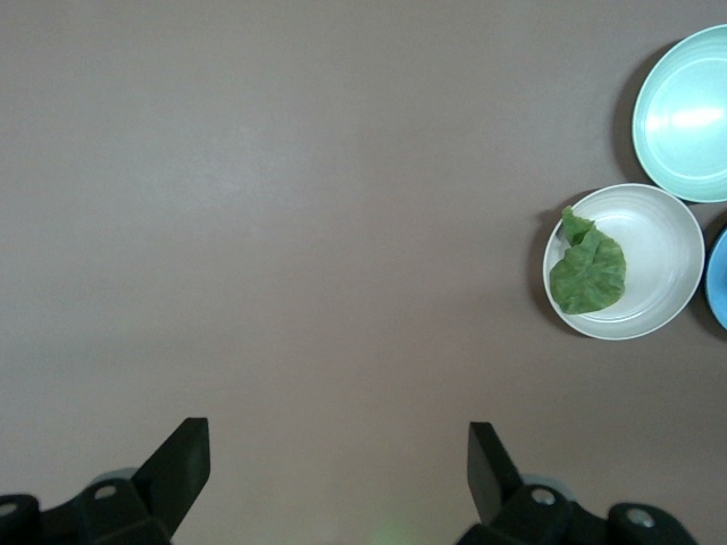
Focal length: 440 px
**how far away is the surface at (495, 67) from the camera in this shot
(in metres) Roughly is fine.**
0.53 m

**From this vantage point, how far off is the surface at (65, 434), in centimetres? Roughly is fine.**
65 cm

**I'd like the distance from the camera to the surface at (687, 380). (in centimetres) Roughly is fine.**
60 cm

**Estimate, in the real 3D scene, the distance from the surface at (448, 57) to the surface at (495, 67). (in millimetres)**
59 mm

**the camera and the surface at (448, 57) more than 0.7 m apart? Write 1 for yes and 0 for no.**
0

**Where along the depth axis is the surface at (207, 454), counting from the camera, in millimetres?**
149 mm

